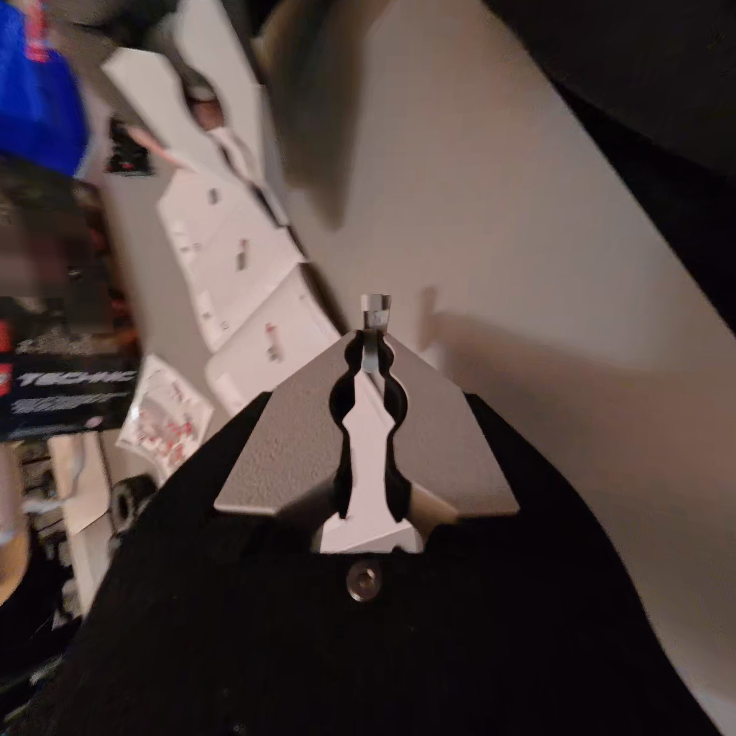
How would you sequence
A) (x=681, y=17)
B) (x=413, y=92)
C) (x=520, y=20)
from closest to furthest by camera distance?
(x=681, y=17) → (x=520, y=20) → (x=413, y=92)

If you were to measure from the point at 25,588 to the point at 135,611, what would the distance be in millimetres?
1973

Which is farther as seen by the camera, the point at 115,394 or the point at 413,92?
the point at 115,394

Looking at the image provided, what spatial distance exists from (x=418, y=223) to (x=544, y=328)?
96mm

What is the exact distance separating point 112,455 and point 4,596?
15.0 cm

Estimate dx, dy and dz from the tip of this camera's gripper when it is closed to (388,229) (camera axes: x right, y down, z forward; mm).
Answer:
(13, -75, 46)

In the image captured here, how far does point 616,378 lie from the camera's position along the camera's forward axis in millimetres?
141

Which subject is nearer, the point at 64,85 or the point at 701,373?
the point at 701,373

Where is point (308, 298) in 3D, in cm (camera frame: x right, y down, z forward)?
(-4.0, -4.7, 20.9)

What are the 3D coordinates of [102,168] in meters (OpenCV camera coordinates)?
(-0.350, -0.263, 0.406)

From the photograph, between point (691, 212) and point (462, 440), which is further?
point (691, 212)

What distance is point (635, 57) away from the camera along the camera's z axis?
0.12m

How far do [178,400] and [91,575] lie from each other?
34.7cm

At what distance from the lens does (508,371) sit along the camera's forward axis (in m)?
0.16

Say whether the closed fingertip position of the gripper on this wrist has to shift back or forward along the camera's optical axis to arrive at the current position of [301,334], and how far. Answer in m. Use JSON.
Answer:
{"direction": "forward", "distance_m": 0.065}

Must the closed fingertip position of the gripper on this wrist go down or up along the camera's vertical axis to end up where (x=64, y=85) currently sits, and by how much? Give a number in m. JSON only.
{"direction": "up", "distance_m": 0.378}

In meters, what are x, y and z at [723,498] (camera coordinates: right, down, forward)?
(0.143, 0.053, 0.124)

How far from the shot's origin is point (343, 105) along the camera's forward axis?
21.4 centimetres

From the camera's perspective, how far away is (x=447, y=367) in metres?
0.18

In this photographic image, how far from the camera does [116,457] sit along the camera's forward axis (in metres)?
0.40

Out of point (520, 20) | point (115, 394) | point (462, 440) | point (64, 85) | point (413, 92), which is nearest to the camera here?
point (462, 440)

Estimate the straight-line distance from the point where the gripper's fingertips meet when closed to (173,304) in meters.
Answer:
0.27

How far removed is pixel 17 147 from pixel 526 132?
593 millimetres

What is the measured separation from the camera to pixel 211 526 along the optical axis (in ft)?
0.20

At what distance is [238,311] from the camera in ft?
0.87

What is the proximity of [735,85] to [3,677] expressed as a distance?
1026mm

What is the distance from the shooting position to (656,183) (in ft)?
0.44
